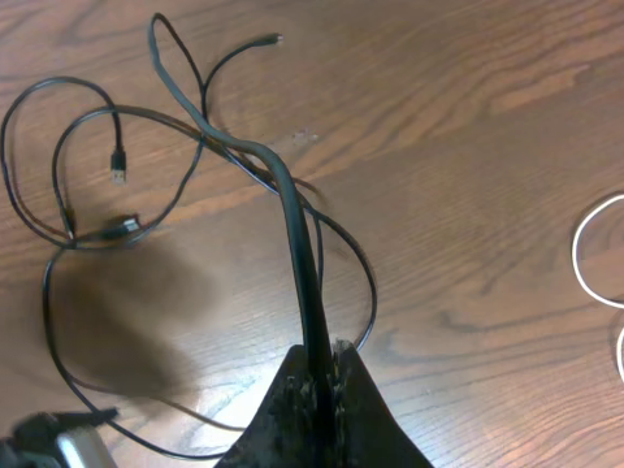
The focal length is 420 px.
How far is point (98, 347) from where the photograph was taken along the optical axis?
45.9cm

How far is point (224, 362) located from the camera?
456mm

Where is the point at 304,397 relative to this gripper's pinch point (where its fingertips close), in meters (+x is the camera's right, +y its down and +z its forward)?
(-0.001, -0.005, -0.020)

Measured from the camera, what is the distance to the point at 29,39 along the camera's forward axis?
18.49 inches

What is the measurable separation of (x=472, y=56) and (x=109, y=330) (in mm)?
498

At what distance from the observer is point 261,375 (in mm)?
455

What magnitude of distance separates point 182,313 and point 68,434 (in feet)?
0.578

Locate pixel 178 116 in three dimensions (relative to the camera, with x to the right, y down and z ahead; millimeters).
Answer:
(-147, -130, 464)

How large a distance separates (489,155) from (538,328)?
19.3cm

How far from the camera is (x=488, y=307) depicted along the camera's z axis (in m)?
0.451

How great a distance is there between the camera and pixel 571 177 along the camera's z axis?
1.486ft

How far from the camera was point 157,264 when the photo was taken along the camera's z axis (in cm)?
46.0

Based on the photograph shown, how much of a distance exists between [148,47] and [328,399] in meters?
0.494

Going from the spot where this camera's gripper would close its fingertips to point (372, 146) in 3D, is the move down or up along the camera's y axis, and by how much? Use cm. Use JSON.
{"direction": "up", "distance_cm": 13.0}

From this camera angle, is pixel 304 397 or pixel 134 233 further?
pixel 134 233

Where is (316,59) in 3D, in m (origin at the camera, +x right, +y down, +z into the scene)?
(0.005, -0.193, 0.463)

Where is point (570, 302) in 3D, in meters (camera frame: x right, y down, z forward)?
(0.276, 0.073, 0.449)

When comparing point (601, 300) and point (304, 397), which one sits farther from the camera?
point (601, 300)

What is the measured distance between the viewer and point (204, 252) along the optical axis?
0.459m

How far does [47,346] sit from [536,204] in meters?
0.554

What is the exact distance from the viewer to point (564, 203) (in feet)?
1.484

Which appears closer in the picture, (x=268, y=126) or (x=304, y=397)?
(x=304, y=397)

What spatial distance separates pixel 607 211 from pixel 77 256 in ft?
1.901

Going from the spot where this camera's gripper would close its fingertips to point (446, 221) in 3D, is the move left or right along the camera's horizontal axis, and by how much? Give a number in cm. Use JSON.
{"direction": "right", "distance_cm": 14.5}

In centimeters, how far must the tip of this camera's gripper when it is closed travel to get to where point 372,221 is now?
37.0
